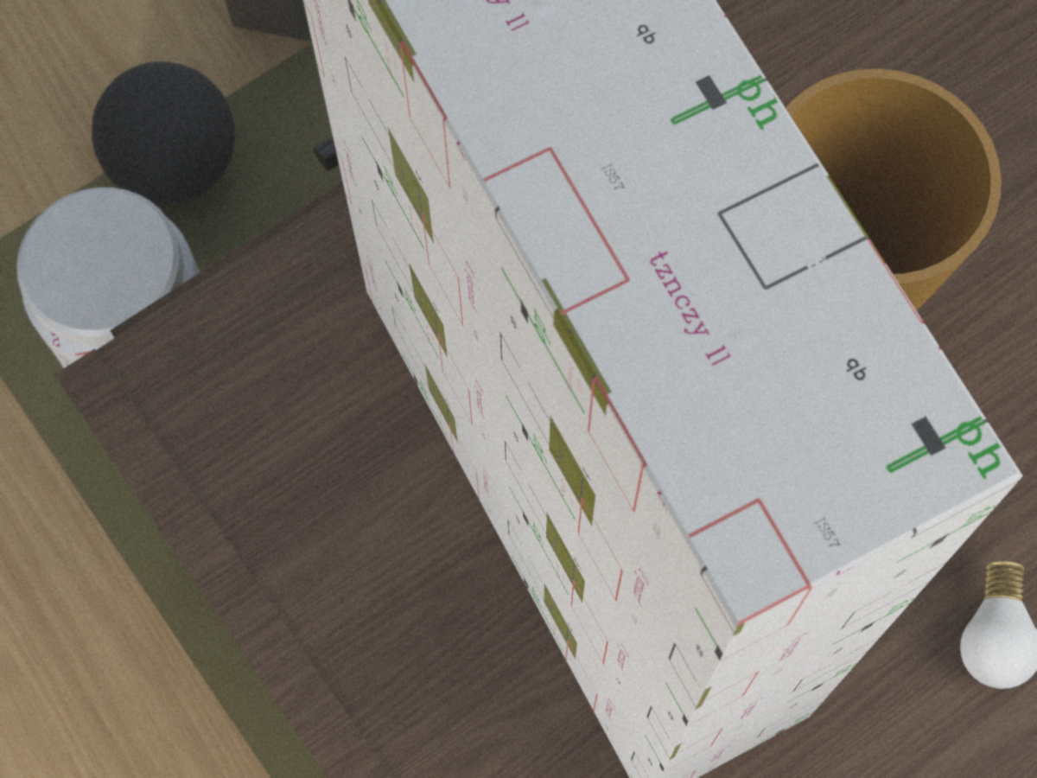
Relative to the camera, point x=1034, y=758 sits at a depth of 0.575 metres.
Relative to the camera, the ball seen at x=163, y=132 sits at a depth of 0.819 metres.
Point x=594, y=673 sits 0.533 metres from the camera.
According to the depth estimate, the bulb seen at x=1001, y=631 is 0.564 metres from the camera.
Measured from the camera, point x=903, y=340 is 0.336 metres away.
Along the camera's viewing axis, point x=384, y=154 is 0.444 metres out.
